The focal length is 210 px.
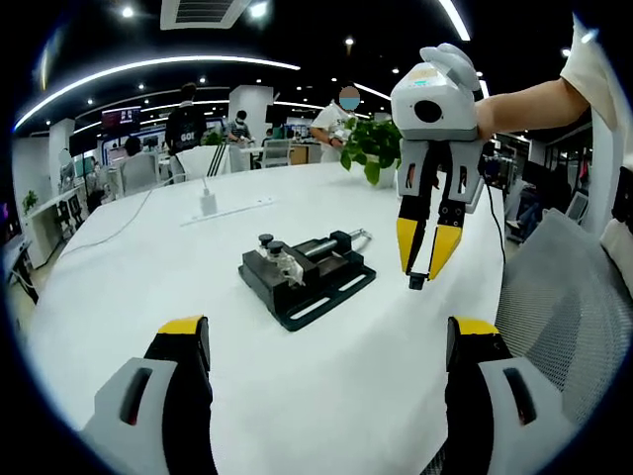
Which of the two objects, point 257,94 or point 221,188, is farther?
point 257,94

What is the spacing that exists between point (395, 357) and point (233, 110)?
6.35 metres

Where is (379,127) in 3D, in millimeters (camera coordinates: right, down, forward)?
(207, -385, 693)

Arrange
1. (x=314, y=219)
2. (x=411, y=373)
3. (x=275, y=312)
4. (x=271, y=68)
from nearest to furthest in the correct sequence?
1. (x=411, y=373)
2. (x=275, y=312)
3. (x=314, y=219)
4. (x=271, y=68)

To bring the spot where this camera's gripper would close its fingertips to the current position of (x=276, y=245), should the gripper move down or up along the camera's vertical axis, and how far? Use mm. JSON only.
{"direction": "up", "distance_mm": 42}

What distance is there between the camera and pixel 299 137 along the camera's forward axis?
18.206ft

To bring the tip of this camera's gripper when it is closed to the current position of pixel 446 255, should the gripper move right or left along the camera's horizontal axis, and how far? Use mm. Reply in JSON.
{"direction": "right", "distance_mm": 92}

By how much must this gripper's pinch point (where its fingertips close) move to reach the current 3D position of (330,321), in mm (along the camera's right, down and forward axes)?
(4, 38, 94)

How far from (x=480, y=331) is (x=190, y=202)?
730 millimetres

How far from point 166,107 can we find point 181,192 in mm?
5433

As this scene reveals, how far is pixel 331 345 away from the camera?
0.589 feet

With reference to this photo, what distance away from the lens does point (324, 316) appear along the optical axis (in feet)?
0.71

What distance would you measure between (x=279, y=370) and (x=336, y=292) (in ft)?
0.39

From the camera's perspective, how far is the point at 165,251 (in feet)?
1.00

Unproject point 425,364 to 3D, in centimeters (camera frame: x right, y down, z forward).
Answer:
(9.7, 12.7, 15.2)

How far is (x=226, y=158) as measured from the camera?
3.550 feet

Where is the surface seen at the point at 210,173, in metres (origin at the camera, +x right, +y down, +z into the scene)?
(-0.624, -0.314, 1.003)

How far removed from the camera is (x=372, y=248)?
1.174 ft

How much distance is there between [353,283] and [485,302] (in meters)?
0.20

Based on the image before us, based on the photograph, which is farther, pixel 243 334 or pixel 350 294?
pixel 350 294

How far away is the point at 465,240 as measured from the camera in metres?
0.40

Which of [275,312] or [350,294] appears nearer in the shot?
[275,312]

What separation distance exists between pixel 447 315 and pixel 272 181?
0.80 meters

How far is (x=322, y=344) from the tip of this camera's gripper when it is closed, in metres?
0.08

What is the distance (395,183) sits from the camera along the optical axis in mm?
902

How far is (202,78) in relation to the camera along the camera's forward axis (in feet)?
11.72

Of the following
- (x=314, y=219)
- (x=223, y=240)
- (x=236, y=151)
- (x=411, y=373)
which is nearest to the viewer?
(x=411, y=373)
